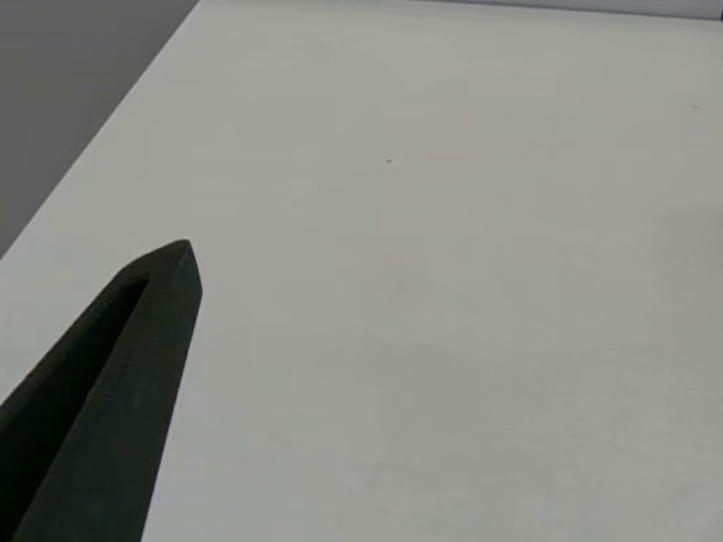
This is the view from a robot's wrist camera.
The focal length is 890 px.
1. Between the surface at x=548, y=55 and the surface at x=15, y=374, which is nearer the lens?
the surface at x=15, y=374
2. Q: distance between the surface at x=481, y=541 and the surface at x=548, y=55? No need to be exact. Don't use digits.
seventeen inches
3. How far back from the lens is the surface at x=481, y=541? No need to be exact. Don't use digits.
thirteen inches
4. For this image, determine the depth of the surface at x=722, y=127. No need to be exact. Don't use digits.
twenty-three inches
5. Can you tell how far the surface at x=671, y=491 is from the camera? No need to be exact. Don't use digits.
thirteen inches
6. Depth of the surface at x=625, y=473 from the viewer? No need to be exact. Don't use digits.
fourteen inches
